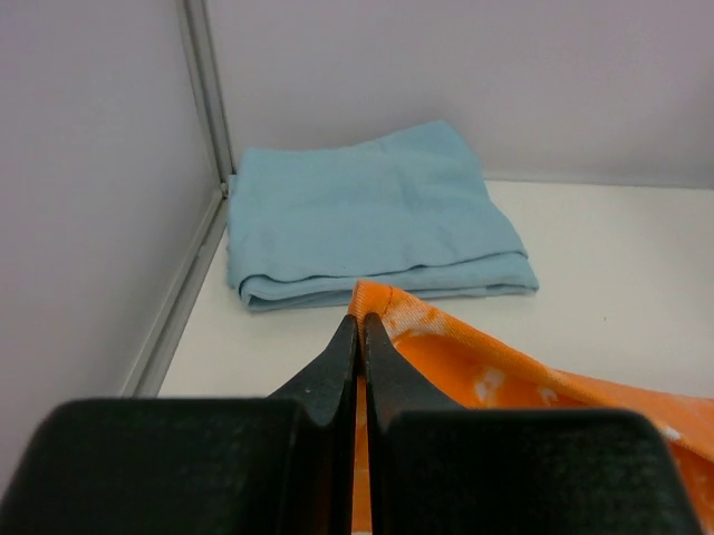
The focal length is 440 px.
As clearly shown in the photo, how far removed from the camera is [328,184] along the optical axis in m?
0.562

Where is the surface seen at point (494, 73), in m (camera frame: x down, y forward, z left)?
(-0.268, 0.593, -0.179)

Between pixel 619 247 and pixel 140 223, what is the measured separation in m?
0.574

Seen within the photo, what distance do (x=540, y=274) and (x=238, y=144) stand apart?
1.554ft

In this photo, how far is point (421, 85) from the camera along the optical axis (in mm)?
606

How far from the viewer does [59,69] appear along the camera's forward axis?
32.9cm

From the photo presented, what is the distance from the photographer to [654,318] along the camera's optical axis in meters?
0.465

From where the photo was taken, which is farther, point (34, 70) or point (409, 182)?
point (409, 182)

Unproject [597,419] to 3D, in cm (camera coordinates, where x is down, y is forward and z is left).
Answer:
(1.1, 3.3, -1.8)

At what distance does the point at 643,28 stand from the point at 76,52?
63.7 cm

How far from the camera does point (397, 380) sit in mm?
89

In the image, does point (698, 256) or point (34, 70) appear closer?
point (34, 70)

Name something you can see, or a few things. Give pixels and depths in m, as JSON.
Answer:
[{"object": "orange hem", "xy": [386, 302], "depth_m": 0.153}]

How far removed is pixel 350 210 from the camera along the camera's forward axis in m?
0.537

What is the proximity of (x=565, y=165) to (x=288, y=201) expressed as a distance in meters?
0.440

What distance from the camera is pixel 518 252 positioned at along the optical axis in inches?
19.46

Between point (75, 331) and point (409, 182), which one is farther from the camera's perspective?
point (409, 182)

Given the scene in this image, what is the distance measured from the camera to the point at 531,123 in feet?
2.097
